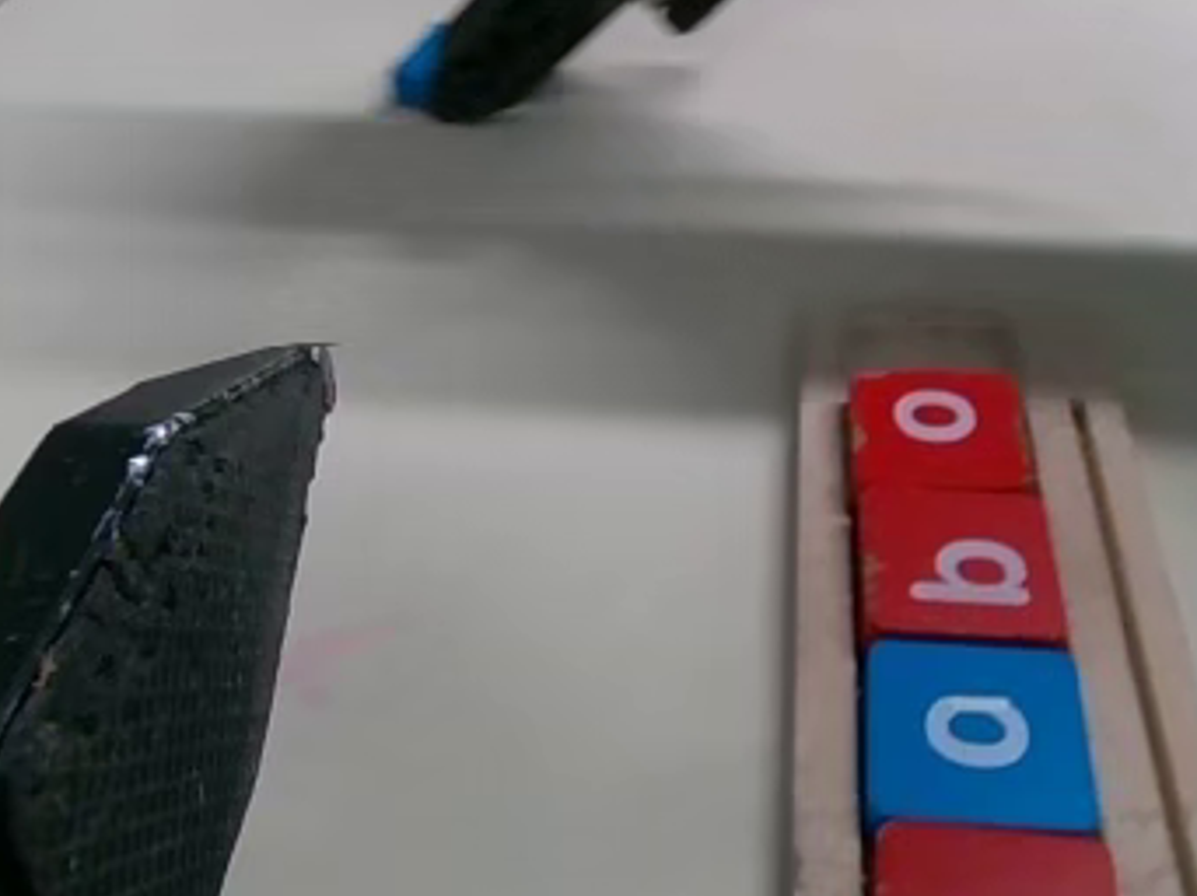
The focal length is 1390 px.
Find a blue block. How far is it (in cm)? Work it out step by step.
Position in the image: (974, 729)
Endpoints: (866, 736), (1086, 736)
Apparent span = 1086 - 866 = 220 px
Real span: about 3.1 cm
Distance = focal length * real span / apparent span = 1390 * 3.1 / 220 = 19.6 cm
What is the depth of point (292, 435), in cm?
9.6
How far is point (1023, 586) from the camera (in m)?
0.219
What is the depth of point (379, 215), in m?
0.329
